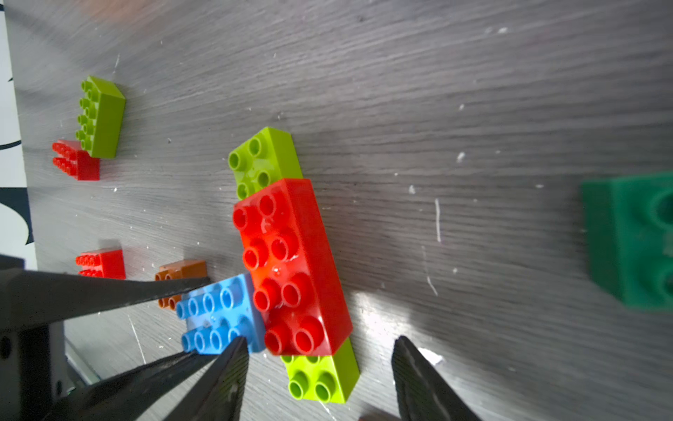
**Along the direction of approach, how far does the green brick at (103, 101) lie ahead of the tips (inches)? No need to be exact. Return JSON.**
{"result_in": 7}

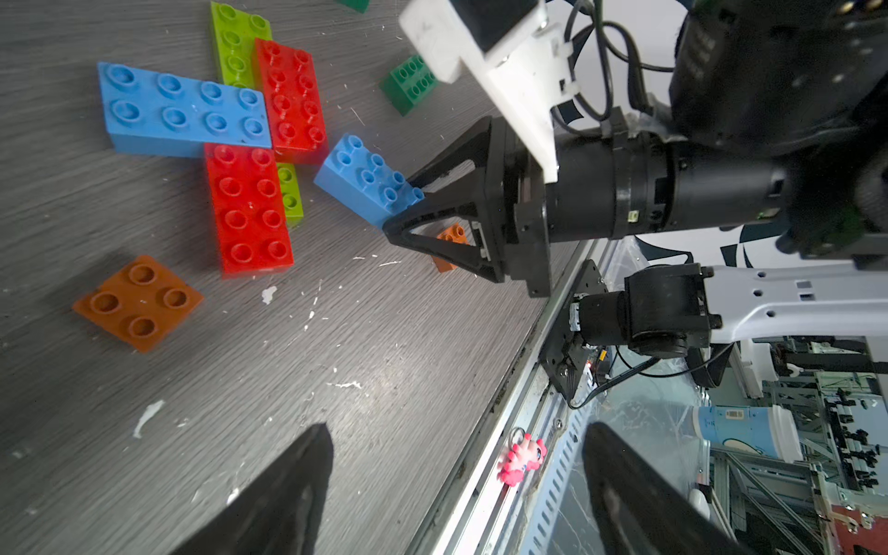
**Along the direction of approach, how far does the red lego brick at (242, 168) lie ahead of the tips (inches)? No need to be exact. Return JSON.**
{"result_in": 4}

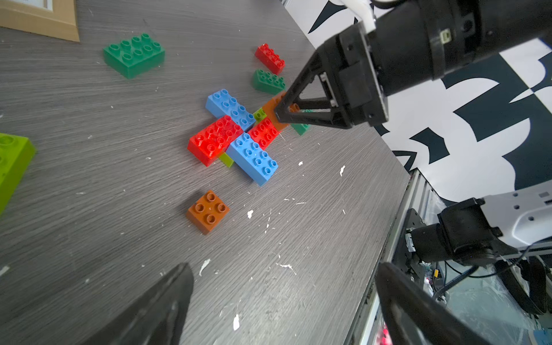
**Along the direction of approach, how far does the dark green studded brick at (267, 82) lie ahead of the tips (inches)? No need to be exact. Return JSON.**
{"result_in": 13}

